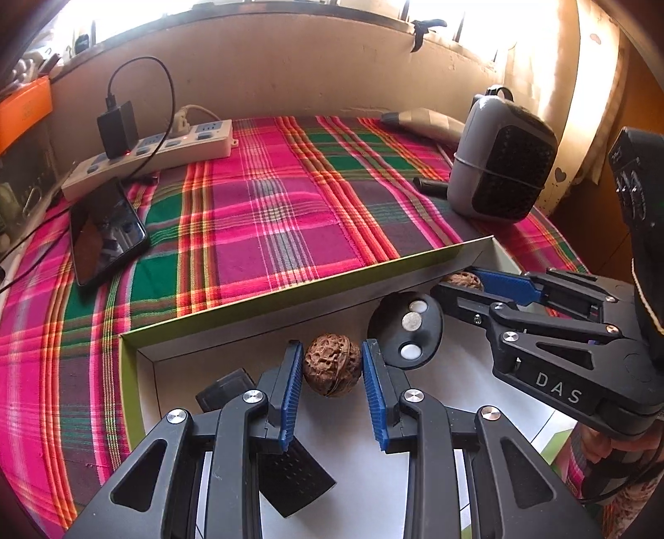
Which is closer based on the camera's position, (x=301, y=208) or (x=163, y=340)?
(x=163, y=340)

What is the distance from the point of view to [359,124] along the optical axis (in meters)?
0.390

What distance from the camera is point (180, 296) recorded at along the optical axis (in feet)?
0.468

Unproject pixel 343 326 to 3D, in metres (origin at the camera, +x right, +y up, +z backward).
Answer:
(0.007, -0.033, -0.145)

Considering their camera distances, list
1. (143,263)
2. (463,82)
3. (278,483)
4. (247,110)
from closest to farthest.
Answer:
1. (278,483)
2. (143,263)
3. (247,110)
4. (463,82)

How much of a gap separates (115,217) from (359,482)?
272 millimetres

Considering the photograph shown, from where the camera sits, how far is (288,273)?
0.547ft

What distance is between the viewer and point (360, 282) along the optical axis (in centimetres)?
13.6

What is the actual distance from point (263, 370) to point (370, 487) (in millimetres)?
82

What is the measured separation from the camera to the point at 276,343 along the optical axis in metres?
0.133

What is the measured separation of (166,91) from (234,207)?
0.316 m

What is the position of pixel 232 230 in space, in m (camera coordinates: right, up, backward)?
(-0.076, 0.031, -0.186)

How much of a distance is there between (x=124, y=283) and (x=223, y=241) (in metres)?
0.084

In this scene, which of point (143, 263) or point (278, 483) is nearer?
point (278, 483)

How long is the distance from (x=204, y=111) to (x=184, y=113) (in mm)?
64

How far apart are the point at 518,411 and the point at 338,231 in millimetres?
189

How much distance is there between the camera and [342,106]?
0.414 meters

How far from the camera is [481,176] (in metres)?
0.197

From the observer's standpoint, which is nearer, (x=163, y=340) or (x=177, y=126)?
(x=163, y=340)

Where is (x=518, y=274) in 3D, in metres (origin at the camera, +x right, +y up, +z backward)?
(0.122, -0.002, -0.136)

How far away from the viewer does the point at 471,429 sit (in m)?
0.059

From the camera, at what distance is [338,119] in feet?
1.275

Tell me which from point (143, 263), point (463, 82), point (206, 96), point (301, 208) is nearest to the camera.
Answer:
point (143, 263)
